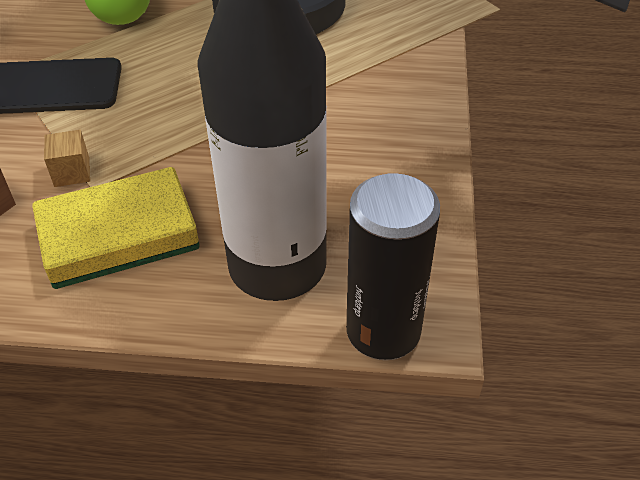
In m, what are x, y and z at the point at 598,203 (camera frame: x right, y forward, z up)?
(0.688, 1.921, 0.090)

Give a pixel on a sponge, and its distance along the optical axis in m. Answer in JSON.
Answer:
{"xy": [114, 227], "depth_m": 0.589}

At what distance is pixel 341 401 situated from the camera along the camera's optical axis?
156.0 cm

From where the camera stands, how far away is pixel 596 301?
172.1 cm

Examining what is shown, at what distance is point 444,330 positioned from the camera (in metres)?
0.56

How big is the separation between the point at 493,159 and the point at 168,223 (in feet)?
5.12

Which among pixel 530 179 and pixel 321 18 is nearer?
pixel 321 18

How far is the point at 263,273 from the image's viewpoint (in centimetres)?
55.1

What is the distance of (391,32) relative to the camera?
800 millimetres

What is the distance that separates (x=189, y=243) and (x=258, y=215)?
112 millimetres

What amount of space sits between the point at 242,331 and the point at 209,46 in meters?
0.21

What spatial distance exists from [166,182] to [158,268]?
72 mm

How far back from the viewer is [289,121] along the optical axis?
0.45 meters

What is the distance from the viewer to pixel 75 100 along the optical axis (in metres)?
0.72

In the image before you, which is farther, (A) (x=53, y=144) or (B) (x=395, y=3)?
(B) (x=395, y=3)

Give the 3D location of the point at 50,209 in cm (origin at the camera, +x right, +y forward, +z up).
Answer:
(-20.9, 60.2, 2.4)

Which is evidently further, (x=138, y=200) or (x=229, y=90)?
(x=138, y=200)

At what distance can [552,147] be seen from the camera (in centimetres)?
205.9
